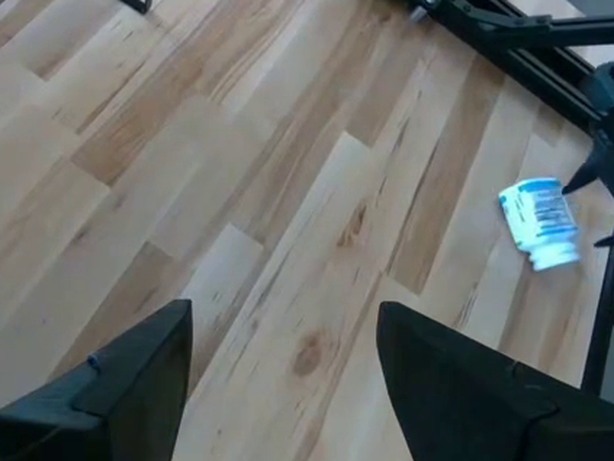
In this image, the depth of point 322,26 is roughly 0.476 metres.
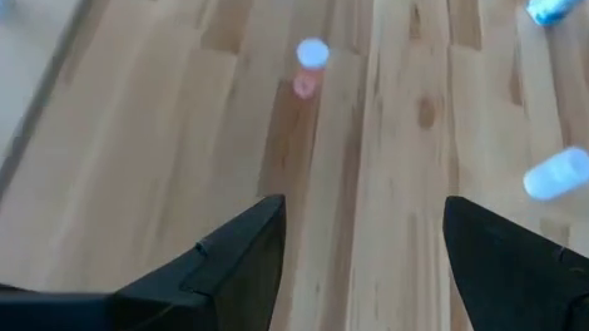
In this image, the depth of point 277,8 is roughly 0.428 metres.
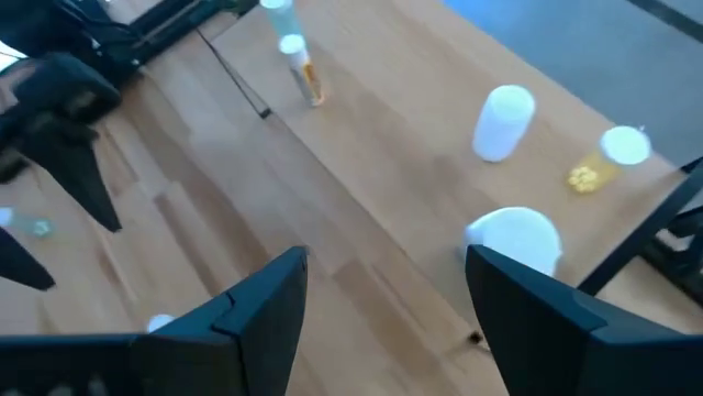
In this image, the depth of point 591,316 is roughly 0.063 metres.
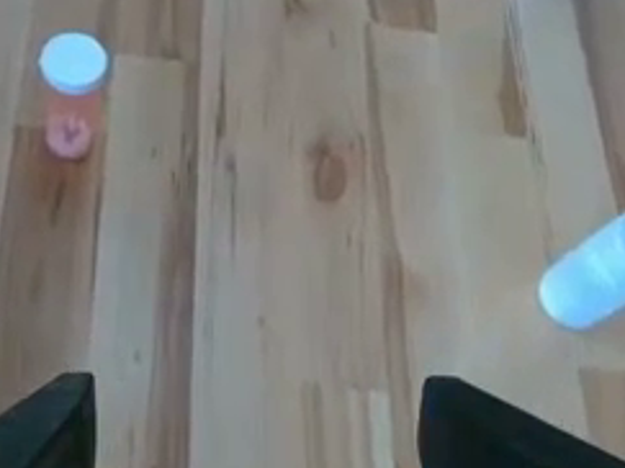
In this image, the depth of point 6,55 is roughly 0.392 metres.
